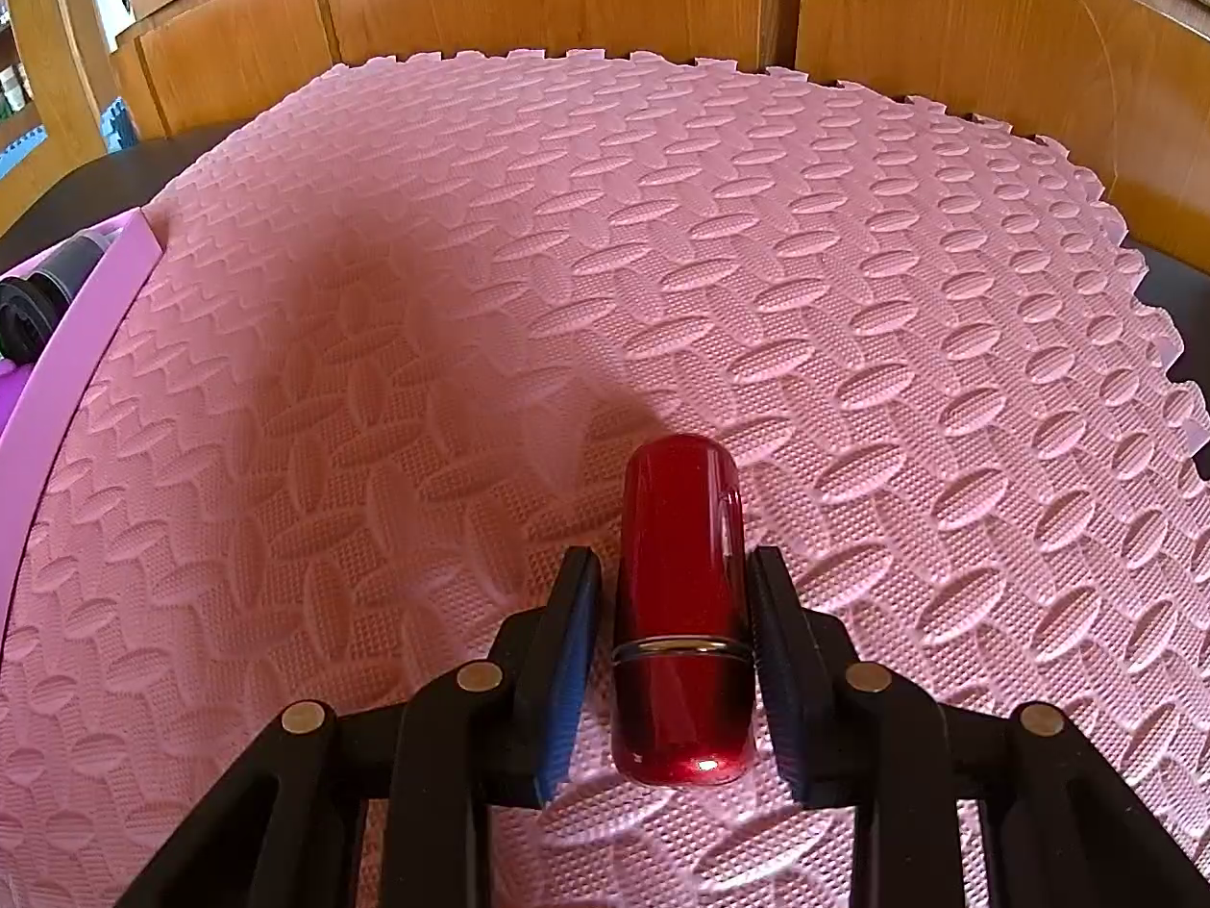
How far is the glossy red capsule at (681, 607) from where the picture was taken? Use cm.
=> 10.2
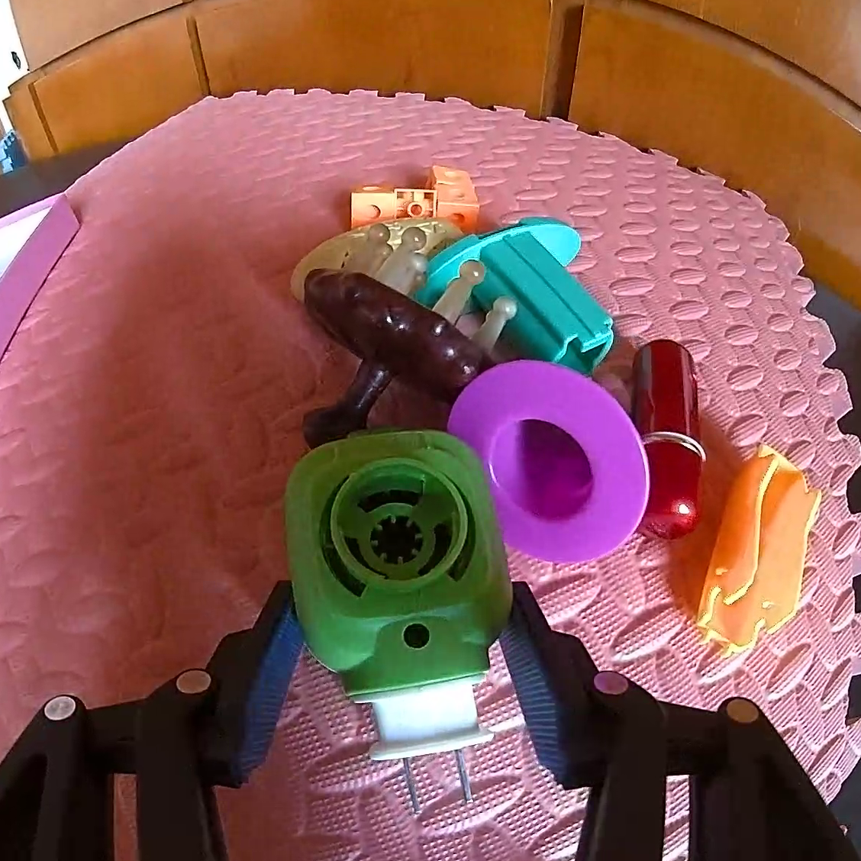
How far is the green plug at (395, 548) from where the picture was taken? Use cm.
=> 10.2
